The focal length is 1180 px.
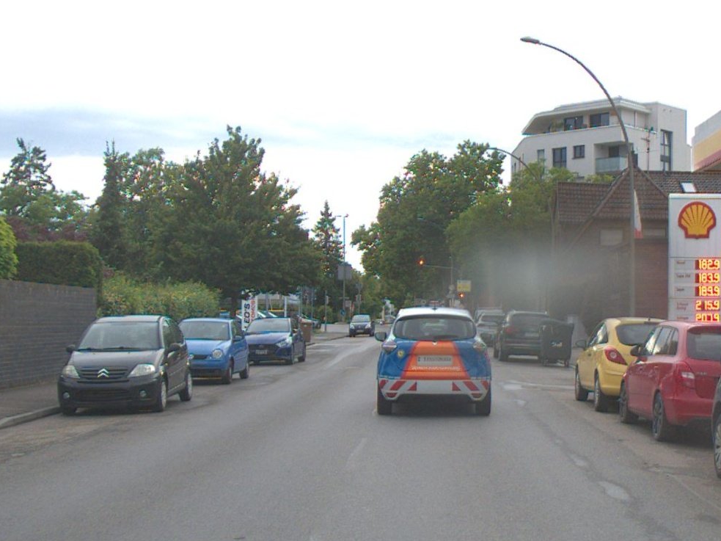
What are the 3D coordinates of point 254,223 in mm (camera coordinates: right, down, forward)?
(-4379, -1858, 50138)

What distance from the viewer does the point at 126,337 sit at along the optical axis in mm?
21138

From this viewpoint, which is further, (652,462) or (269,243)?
(269,243)

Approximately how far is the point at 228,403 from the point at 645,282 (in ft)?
72.4

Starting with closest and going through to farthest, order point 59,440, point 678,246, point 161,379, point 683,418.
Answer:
1. point 683,418
2. point 59,440
3. point 161,379
4. point 678,246

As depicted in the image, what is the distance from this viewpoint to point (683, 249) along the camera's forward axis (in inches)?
1445

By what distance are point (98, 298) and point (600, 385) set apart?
14.4 metres

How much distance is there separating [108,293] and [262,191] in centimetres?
2143

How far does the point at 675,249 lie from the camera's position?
121ft

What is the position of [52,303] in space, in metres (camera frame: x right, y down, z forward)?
(-6.41, 0.67, 25.33)

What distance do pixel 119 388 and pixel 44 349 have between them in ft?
21.0

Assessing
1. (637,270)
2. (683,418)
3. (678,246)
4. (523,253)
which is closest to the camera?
(683,418)

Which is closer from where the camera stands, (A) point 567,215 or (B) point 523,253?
(A) point 567,215

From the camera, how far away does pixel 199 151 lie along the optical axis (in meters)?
52.3

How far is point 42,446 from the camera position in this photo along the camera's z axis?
14.6 m

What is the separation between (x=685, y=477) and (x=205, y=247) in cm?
4078

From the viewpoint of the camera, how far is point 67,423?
17.7m

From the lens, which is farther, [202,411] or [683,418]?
[202,411]

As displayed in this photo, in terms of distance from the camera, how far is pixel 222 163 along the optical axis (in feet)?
174

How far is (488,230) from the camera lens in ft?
237

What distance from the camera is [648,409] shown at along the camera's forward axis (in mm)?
15301

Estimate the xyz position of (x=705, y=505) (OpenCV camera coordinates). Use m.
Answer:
(2.77, 1.79, 9.28)

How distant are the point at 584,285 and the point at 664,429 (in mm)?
44343
